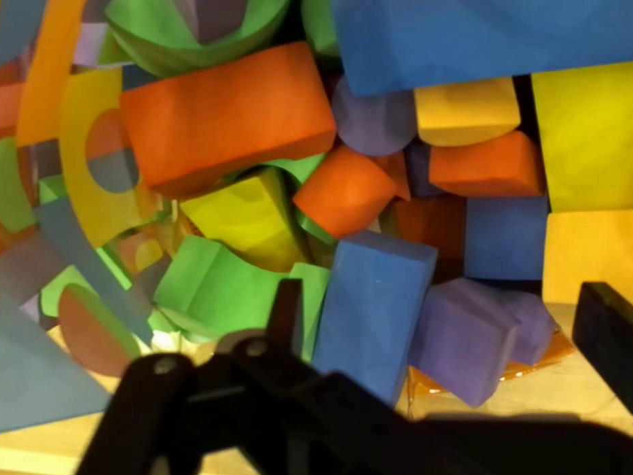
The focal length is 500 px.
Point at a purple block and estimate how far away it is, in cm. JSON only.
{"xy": [460, 337], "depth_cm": 20.7}
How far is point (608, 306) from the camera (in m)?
0.14
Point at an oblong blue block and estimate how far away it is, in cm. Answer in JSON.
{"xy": [376, 299], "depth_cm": 20.3}
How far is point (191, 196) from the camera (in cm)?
21.1
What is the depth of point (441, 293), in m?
0.21
